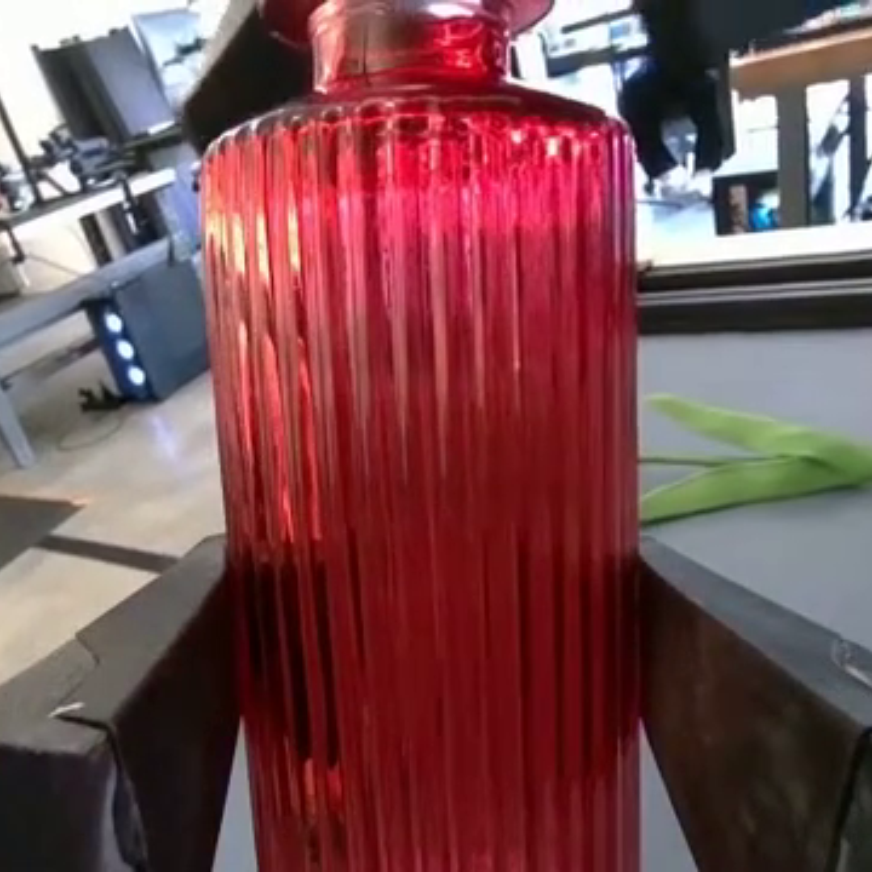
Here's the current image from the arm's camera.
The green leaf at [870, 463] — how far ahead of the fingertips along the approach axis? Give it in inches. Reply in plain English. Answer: Ignoring sideways offset, the green leaf at [870, 463] is ahead of the fingertips along the tool axis by 7 in.
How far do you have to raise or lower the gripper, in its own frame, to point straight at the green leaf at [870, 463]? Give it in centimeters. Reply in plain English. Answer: For the arm to point straight at the green leaf at [870, 463], its up/down shift in the tool frame is 5 cm down.
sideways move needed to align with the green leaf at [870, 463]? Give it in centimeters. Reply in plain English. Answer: Laterally, the green leaf at [870, 463] lies away from the gripper tips by 18 cm to the right.
